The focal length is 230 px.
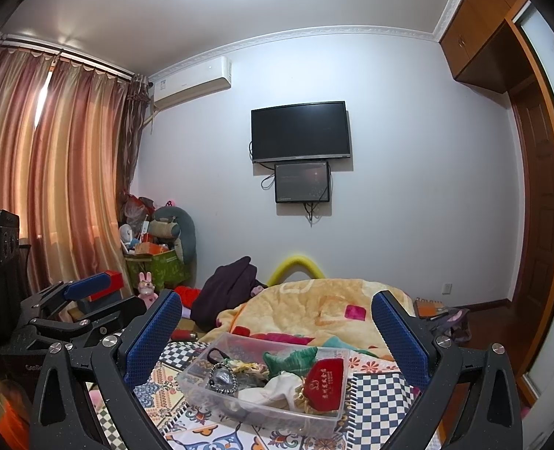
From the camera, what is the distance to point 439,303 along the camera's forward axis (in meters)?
1.328

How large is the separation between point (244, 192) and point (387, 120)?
4.157ft

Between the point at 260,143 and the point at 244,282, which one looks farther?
the point at 260,143

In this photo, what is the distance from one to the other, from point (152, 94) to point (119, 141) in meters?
0.665

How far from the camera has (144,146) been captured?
202.4 centimetres

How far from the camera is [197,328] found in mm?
1023

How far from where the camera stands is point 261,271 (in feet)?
6.033

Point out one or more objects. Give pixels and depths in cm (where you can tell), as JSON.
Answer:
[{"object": "beaded bracelet", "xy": [223, 378]}, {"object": "door", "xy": [539, 207]}, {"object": "red pouch", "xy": [326, 384], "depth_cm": 23.7}, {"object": "clear plastic bin", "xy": [194, 391]}, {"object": "dark garment", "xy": [227, 288], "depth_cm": 103.7}, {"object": "yellow blanket", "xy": [319, 306], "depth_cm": 87.0}]

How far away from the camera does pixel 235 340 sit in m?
0.417

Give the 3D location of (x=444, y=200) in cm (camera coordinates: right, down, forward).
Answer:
(128.4, -19.6, 139.7)

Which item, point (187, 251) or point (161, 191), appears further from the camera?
point (161, 191)

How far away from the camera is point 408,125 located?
4.613ft

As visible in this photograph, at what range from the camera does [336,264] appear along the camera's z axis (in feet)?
5.506

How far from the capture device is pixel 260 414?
239 mm

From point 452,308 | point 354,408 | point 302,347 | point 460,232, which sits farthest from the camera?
point 460,232

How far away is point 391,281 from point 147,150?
2.602 meters

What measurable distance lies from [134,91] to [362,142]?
2266 mm

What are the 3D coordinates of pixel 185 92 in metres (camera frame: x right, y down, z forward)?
(-0.855, -1.250, 1.749)
